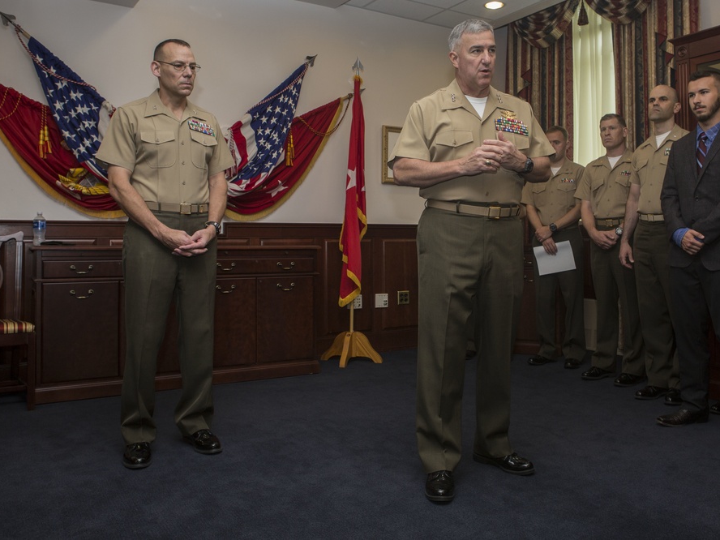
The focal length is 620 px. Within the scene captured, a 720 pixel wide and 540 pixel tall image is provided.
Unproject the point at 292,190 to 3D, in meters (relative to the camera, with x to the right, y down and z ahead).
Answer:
(-0.53, -0.61, 4.82)

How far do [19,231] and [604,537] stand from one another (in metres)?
3.55

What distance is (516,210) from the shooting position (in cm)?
231

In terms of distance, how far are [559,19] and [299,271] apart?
2.99 meters

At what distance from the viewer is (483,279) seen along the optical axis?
2278mm

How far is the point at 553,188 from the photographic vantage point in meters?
4.64

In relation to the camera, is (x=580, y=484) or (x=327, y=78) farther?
(x=327, y=78)

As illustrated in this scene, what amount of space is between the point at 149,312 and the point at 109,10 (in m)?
2.60

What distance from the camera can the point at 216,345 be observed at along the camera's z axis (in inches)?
156

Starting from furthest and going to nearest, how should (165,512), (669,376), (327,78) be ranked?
1. (327,78)
2. (669,376)
3. (165,512)

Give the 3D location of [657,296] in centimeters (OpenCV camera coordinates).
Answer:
(174, 15, 370)

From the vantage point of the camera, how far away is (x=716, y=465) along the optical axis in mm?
2548

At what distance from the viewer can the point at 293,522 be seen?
1.97 meters

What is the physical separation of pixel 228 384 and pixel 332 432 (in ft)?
3.98

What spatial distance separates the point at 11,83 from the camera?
12.6ft

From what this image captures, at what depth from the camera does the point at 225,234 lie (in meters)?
4.55

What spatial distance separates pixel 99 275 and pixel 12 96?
129cm

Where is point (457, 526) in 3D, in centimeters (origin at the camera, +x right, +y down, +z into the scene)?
(30, 80, 195)

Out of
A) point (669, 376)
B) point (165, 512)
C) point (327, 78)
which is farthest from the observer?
point (327, 78)

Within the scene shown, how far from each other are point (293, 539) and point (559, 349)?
3529 mm

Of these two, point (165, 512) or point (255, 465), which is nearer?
point (165, 512)

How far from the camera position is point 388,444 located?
275 cm

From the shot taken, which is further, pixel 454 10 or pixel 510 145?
pixel 454 10
